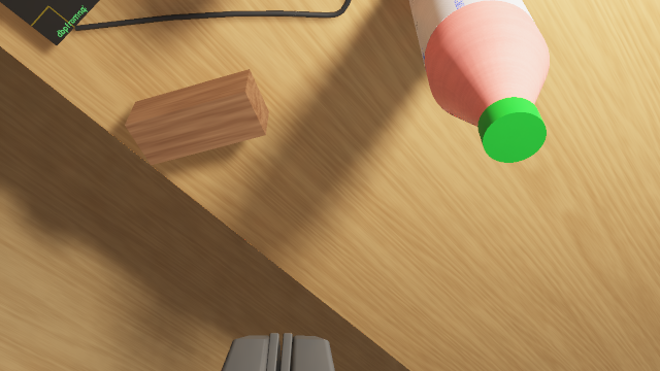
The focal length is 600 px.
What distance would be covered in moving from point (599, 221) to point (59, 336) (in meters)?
0.641

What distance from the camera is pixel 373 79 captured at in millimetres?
500

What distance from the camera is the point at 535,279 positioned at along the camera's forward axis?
2.182 ft

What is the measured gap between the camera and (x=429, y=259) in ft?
2.110

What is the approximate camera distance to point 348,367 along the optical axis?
1243 mm

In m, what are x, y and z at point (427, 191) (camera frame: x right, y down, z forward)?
(0.094, 0.005, 0.580)

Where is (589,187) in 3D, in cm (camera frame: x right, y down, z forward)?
(24.9, 0.1, 57.6)

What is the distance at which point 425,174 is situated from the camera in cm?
56.6

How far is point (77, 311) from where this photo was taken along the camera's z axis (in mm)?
781

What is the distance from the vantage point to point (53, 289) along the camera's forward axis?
768 mm

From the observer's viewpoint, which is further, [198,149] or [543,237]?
[543,237]

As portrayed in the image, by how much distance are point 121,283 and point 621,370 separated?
0.692 metres

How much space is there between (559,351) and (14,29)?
27.25 inches

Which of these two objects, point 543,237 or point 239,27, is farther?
point 543,237

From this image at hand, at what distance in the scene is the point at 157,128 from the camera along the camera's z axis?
0.489 m

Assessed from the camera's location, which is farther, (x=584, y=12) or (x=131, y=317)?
(x=131, y=317)

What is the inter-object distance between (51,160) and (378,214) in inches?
20.88
